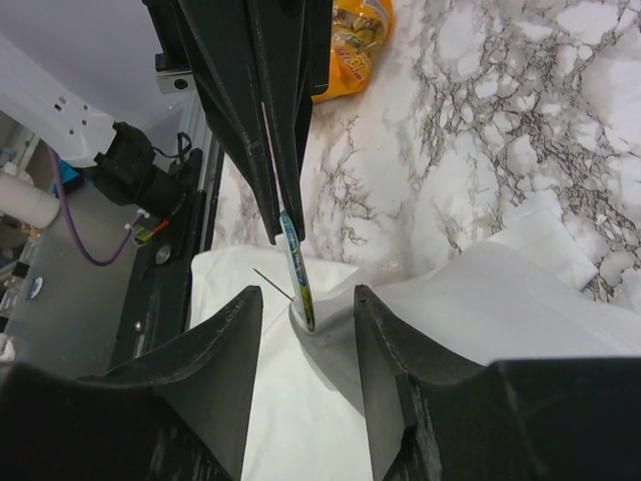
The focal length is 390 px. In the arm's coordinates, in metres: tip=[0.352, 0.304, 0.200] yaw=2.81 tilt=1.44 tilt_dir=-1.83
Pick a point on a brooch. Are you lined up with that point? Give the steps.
Brooch: pixel (297, 269)
Spot straight below the gripper: (440, 383)
Error right in the image ~ 0.009 m, ignoring height (the point only appears left of the landing spot because of the viewpoint)
Error up in the image ~ 0.000 m
Image right, in the arm's axes = (cos(yaw), sin(yaw)) = (cos(2.81), sin(2.81)) = (-0.946, 0.326)
Image up, in the arm's axes = (-sin(yaw), cos(yaw)) = (-0.326, -0.946)
Move = error right * image right + error up * image up = 0.009 * (-0.946, 0.326) + 0.000 * (-0.326, -0.946) = (-0.009, 0.003) m
Target = tip + move = (0.352, 0.304) + (-0.009, 0.003) = (0.343, 0.307) m
Length of the move = sqrt((-0.009)**2 + 0.003**2) = 0.009 m
Lined up (within 0.02 m)? 0.009 < 0.02, so yes
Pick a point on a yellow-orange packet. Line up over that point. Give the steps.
Yellow-orange packet: pixel (356, 45)
Spot straight below the gripper: (440, 383)
Error right in the image ~ -0.028 m
Error up in the image ~ 0.382 m
Image right, in the arm's axes = (cos(yaw), sin(yaw)) = (cos(2.81), sin(2.81)) = (-0.946, 0.326)
Image up, in the arm's axes = (-sin(yaw), cos(yaw)) = (-0.326, -0.946)
Move = error right * image right + error up * image up = -0.028 * (-0.946, 0.326) + 0.382 * (-0.326, -0.946) = (-0.098, -0.370) m
Target = tip + move = (0.352, 0.304) + (-0.098, -0.370) = (0.254, -0.066) m
Length of the move = sqrt((-0.098)**2 + (-0.370)**2) = 0.383 m
Already lined up (within 0.02 m)? 0.383 >= 0.02, so no
